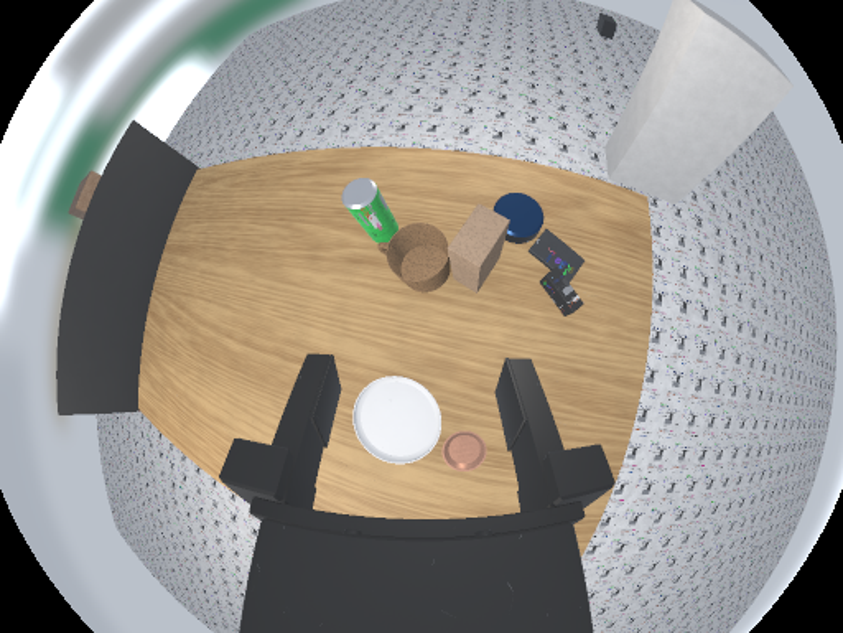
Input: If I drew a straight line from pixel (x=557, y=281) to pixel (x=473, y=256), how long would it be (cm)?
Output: Approx. 16 cm.
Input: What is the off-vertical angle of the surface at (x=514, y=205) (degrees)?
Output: Approx. 90 degrees.
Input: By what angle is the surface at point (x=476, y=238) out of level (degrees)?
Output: Approx. 0 degrees.
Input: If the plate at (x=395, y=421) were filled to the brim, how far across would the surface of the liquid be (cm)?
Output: Approx. 14 cm.
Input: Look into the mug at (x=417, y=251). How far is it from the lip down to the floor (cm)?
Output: Approx. 7 cm.
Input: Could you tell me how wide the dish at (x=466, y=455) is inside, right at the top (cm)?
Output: Approx. 6 cm.
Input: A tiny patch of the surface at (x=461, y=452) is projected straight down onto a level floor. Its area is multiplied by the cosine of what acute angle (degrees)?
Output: Approx. 1 degree.
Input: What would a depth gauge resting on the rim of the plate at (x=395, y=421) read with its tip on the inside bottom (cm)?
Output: Approx. 1 cm.
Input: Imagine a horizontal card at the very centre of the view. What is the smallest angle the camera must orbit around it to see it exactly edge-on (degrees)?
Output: Approx. 77 degrees.
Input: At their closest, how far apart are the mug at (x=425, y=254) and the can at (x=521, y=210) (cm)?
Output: Approx. 9 cm.
